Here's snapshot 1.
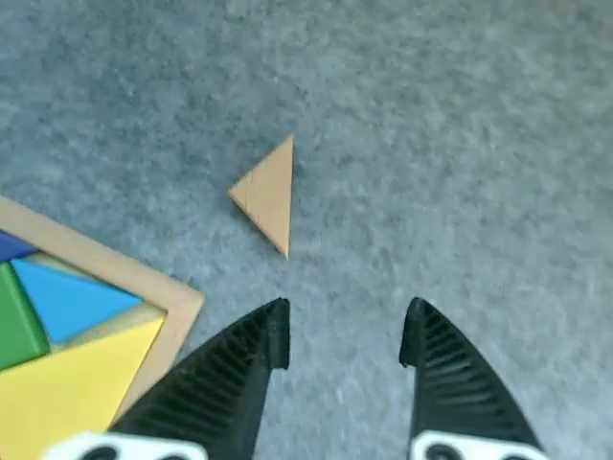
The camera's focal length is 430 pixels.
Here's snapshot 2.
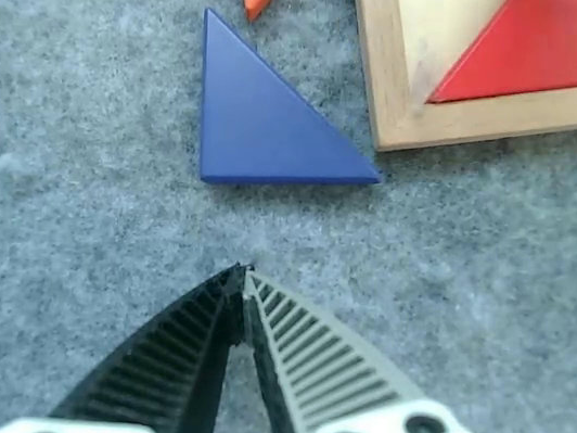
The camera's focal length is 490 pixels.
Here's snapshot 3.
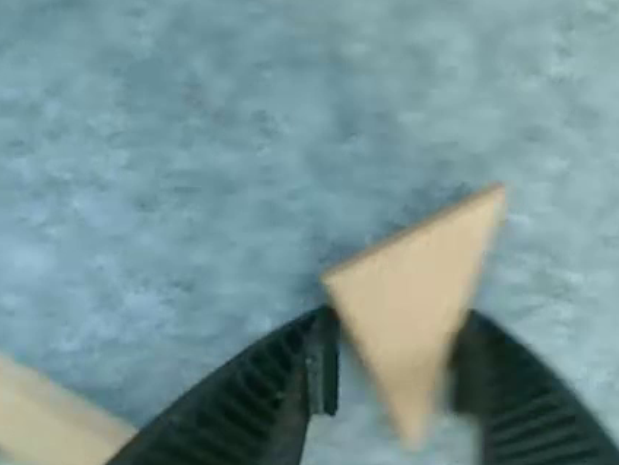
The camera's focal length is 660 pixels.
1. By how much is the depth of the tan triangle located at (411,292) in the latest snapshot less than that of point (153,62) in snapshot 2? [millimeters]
29 millimetres
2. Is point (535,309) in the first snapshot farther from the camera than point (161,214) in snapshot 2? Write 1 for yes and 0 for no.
1
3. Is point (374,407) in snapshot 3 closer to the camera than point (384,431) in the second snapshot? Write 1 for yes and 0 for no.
0
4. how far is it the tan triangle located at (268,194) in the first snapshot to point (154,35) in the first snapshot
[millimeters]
About 79 millimetres
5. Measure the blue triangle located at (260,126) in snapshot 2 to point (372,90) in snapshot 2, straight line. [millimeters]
About 31 millimetres
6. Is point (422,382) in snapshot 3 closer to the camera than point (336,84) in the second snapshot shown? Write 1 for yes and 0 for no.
1
